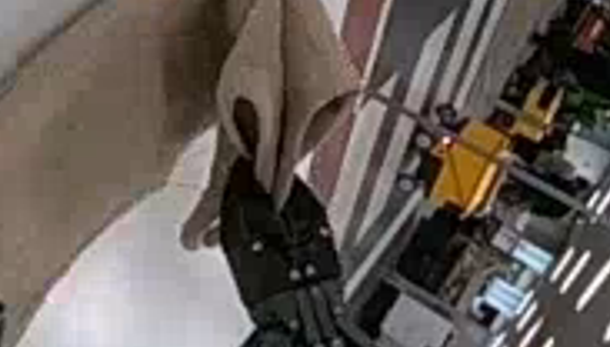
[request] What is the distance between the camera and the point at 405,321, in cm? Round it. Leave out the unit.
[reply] 812
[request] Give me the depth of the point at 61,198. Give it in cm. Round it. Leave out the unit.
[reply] 38
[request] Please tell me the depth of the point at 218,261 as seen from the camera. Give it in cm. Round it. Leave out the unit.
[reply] 69
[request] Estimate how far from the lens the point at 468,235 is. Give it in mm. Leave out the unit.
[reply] 8286
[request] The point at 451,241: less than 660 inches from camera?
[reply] yep
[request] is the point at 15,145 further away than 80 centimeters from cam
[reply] nope
